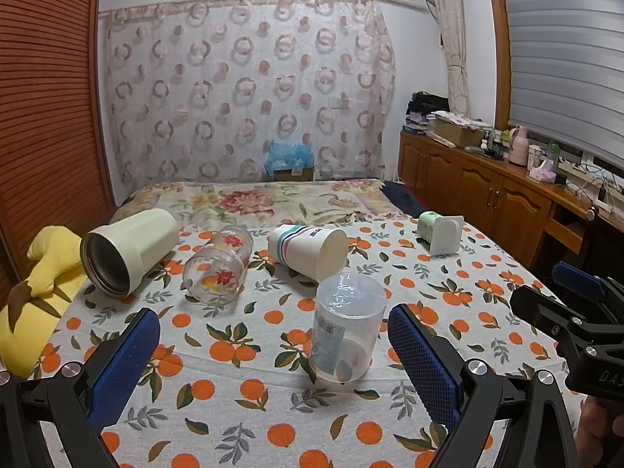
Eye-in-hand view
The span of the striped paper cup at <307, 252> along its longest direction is 0.103 meters.
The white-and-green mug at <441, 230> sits 0.384 meters from the camera.
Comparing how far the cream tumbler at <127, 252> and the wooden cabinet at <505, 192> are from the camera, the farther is the wooden cabinet.
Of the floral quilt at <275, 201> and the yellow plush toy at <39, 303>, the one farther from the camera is the floral quilt.
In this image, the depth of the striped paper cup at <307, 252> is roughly 0.324 meters.
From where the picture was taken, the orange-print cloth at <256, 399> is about 0.206 meters away.
